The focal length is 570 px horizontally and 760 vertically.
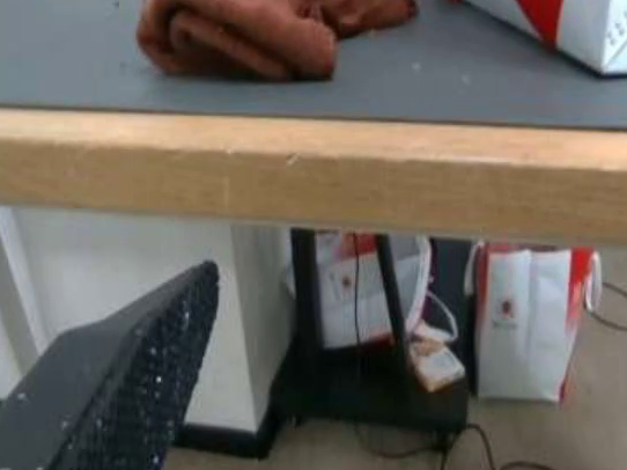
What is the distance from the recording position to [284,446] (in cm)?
123.0

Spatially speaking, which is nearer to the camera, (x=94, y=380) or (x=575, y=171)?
(x=94, y=380)

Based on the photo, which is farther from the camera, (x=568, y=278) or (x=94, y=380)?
(x=568, y=278)

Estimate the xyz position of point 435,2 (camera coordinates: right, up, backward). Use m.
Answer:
(0.104, 0.146, -0.469)

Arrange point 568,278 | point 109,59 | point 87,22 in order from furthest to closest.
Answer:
point 568,278
point 87,22
point 109,59

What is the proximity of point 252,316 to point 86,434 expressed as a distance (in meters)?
1.075

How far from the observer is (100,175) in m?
0.246

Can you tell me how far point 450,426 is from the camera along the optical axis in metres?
1.097

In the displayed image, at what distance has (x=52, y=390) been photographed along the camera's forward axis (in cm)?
8.7

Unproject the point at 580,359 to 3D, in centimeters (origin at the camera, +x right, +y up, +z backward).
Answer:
(65.9, -23.1, -130.2)

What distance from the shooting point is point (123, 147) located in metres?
0.239

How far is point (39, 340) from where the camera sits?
122.2 centimetres

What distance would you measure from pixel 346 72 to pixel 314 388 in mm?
994

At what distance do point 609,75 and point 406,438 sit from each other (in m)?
1.016

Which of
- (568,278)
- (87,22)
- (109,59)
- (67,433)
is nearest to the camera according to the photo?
(67,433)

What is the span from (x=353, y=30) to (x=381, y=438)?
0.952 metres

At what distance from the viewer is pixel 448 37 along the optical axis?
356 mm

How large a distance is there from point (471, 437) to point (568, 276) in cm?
33.2

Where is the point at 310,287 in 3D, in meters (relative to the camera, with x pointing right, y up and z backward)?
(0.000, -0.083, -1.171)

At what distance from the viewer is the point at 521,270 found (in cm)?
111.5

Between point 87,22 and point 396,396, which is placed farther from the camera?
point 396,396

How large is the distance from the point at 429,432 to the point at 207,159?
1.072 m

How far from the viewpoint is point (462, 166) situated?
0.648 ft
